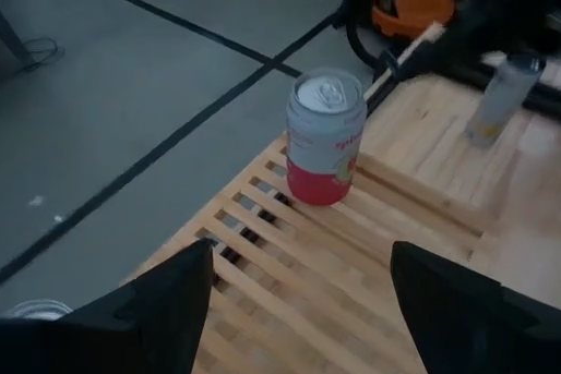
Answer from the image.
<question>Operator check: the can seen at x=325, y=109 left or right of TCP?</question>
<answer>Right, I think.</answer>
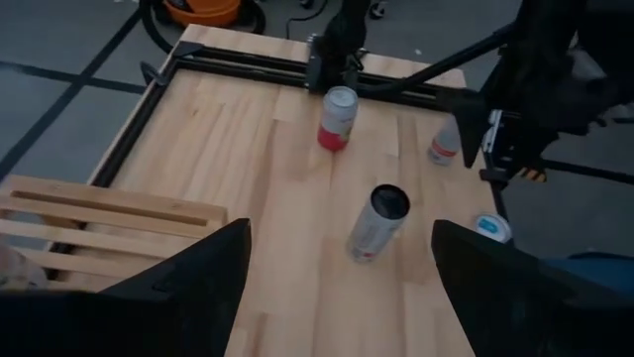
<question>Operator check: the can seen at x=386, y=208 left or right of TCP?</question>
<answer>Right, I think.</answer>
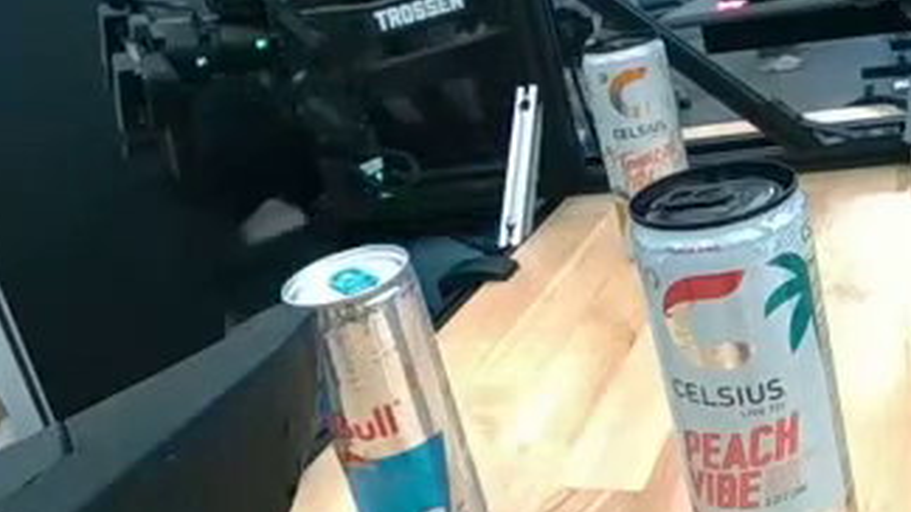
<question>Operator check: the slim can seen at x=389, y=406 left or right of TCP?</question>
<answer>Left, I think.</answer>
